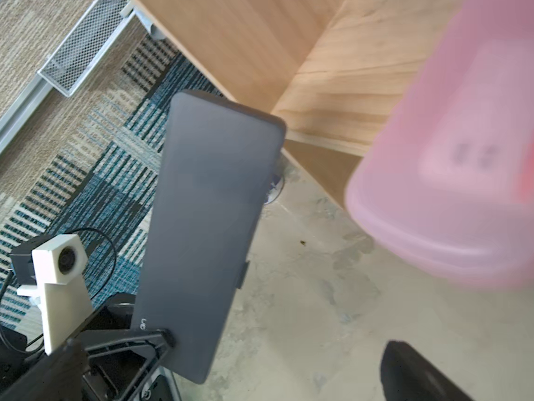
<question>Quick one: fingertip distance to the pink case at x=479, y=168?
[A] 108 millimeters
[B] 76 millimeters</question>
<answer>[A]</answer>
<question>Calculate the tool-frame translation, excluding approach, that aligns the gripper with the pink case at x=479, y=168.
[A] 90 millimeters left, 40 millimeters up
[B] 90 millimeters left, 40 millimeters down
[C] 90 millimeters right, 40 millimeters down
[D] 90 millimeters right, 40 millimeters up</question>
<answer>[D]</answer>
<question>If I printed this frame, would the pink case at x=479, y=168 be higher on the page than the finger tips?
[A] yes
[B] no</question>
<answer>[A]</answer>
